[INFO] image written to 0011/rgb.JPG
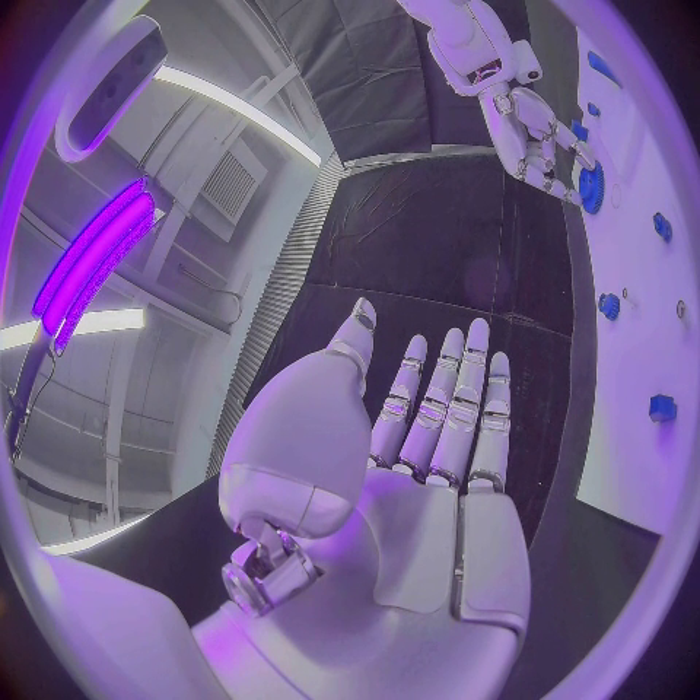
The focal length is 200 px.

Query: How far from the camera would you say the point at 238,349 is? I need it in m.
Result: 1.45 meters
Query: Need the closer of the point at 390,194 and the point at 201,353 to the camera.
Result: the point at 390,194
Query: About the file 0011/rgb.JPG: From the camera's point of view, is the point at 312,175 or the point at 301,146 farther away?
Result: the point at 312,175
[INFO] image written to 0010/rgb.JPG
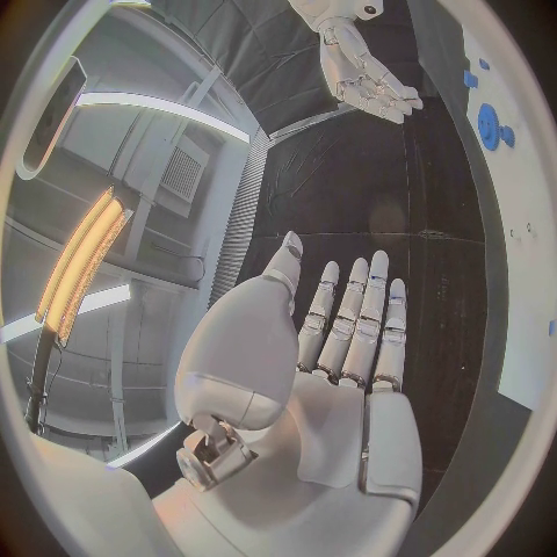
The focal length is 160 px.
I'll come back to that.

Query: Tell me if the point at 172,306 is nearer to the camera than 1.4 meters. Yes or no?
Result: no
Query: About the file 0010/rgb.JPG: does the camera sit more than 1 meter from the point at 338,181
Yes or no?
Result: no
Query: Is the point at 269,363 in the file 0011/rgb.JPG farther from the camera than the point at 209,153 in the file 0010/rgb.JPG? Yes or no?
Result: no
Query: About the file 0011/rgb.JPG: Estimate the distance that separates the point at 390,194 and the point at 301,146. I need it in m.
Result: 1.19 meters
